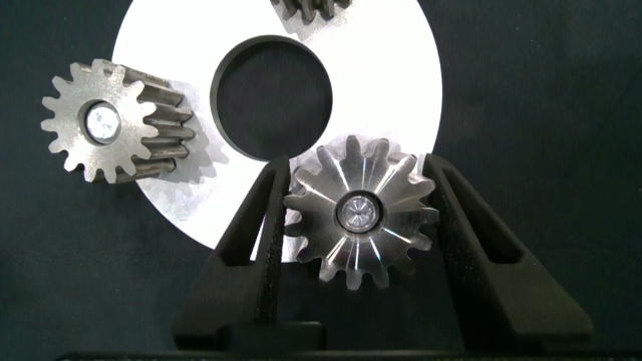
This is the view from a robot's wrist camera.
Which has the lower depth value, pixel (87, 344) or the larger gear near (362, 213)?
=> The larger gear near (362, 213) is in front.
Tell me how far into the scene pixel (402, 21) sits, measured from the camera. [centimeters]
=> I'd say 12 centimeters.
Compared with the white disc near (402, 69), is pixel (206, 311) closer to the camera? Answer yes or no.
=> Yes
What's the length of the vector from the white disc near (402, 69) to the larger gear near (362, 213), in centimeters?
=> Roughly 6 centimeters.
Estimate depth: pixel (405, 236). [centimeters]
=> Roughly 10 centimeters from the viewpoint.
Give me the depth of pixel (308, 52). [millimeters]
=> About 134 millimeters from the camera.
